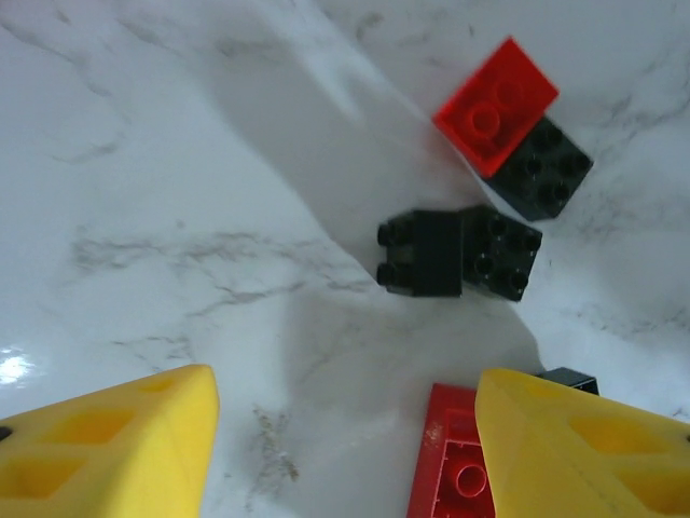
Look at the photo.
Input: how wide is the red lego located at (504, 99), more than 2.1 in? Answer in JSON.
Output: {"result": false}
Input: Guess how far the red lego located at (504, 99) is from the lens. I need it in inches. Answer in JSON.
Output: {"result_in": 6.7}
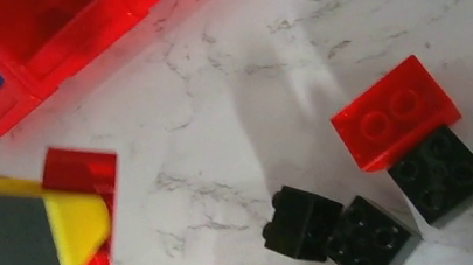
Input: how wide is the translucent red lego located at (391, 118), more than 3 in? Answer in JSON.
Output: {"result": false}
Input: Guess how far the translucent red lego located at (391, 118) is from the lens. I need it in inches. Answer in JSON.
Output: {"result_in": 8.1}
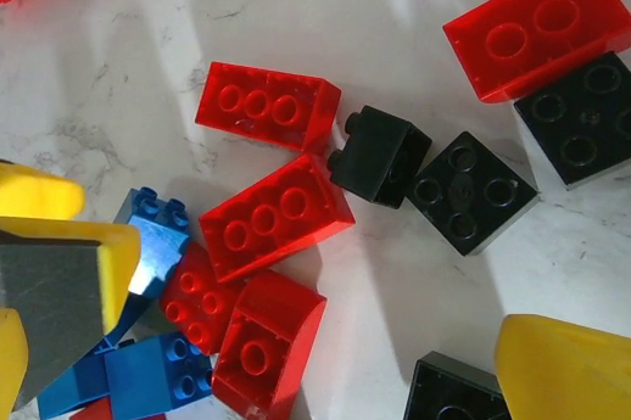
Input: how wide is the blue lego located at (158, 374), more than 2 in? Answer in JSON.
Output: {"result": false}
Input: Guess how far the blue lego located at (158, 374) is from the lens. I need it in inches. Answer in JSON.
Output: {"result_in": 8.3}
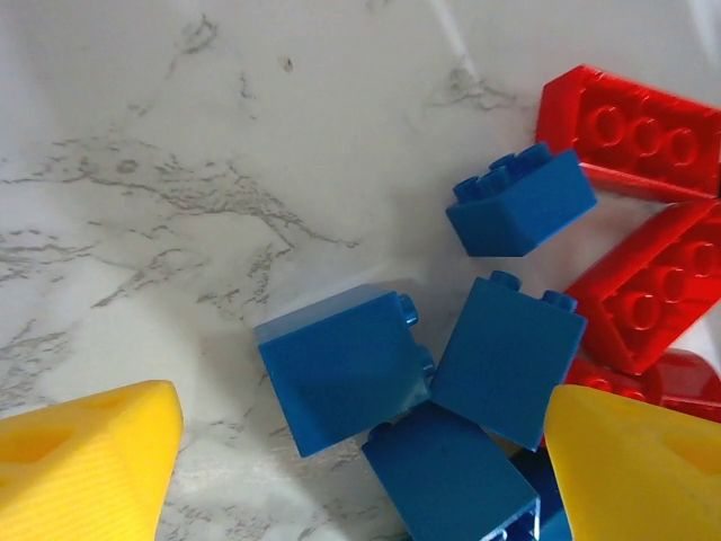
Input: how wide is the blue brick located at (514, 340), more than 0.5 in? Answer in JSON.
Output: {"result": true}
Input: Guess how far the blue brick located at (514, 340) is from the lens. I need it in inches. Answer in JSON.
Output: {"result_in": 4.8}
